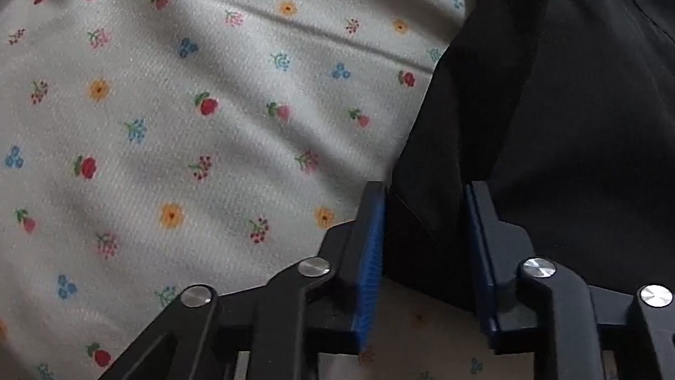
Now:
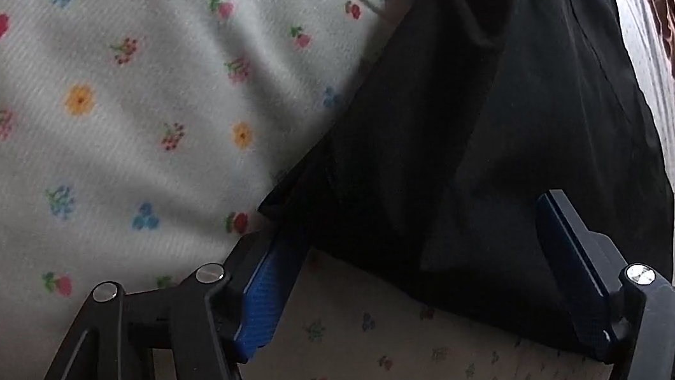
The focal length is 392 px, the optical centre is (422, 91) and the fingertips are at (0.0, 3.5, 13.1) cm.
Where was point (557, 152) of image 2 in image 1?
[642, 150]
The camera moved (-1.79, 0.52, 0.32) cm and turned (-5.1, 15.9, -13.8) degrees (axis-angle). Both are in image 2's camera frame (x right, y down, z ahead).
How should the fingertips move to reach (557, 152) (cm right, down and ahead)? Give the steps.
Match in image 1: (642, 150)
Lens distortion: too large to triangulate
Estimated depth ≈ 18.3 cm
Right of the camera ≈ 6.6 cm
Down from the camera ≈ 3.0 cm
From the fingertips = (right, down, depth) − fingertips = (6.6, 3.0, 18.3) − (0.0, 3.5, 13.1) = (6.6, -0.5, 5.2) cm
Between the fingers? no
